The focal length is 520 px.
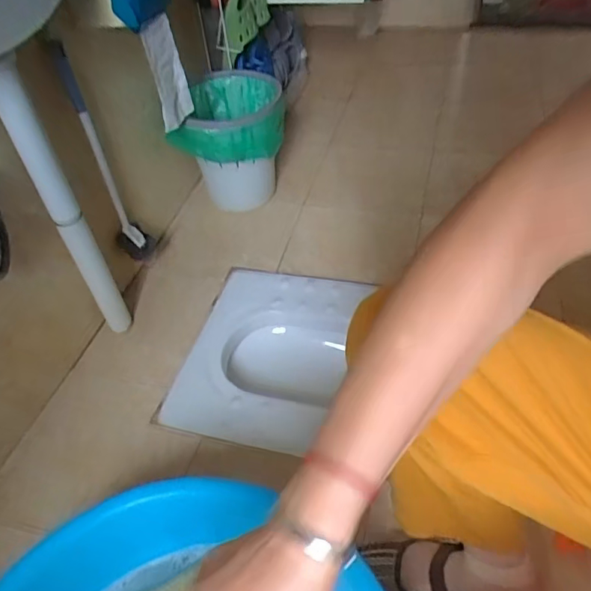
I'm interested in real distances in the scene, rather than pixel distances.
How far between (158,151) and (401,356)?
0.976 metres

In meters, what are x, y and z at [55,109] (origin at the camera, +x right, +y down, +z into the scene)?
(-0.399, -0.309, 0.862)

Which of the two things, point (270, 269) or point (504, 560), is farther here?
point (270, 269)

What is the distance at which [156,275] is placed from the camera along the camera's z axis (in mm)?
1138

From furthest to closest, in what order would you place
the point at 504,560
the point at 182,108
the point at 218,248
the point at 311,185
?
1. the point at 311,185
2. the point at 218,248
3. the point at 182,108
4. the point at 504,560

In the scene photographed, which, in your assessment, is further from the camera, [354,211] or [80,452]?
[354,211]

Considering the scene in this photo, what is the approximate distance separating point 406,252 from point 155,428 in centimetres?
64.4

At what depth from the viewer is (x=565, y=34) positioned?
6.980ft

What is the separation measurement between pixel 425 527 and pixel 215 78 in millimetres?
1079

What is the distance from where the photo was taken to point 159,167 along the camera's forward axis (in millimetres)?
1159

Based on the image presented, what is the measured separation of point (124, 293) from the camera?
107.8 cm

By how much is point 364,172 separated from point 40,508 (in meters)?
1.249

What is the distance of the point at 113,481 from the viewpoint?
2.732ft

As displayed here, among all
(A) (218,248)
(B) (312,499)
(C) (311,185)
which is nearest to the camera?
(B) (312,499)

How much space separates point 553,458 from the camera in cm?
41.6

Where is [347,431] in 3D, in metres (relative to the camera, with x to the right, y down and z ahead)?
(0.028, 0.074, 0.282)

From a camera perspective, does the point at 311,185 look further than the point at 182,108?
Yes

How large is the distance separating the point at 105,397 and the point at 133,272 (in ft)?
0.937

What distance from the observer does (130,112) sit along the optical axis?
102.9cm

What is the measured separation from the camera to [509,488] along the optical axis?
447 mm

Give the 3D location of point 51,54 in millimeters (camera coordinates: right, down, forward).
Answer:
(-378, -374, 806)

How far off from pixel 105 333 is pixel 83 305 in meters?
0.085

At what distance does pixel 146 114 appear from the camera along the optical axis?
41.05 inches
